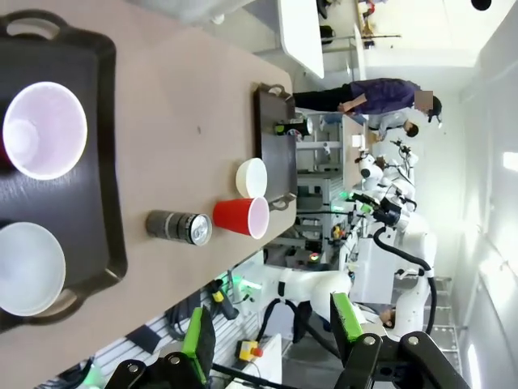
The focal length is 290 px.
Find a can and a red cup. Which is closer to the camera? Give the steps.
Can: pixel (191, 228), depth ~ 49.9 cm
Red cup: pixel (245, 216), depth ~ 70.5 cm
Comparison: 49.9 < 70.5
Closer to the camera: can
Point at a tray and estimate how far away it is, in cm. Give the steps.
Location: (273, 104)
Opposite edges: (273, 85), (278, 209)
Apparent size = sqrt((278 - 273)**2 + (209 - 85)**2) = 124 px
Physical size ~ 46.6 cm
Depth = focal length * physical size / apparent size = 290 * 46.6 / 124 = 109.0 cm
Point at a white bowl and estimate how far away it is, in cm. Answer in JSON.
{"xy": [33, 267], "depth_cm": 31.5}
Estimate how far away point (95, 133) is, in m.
0.42
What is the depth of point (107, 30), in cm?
39.7
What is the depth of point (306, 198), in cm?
360.0
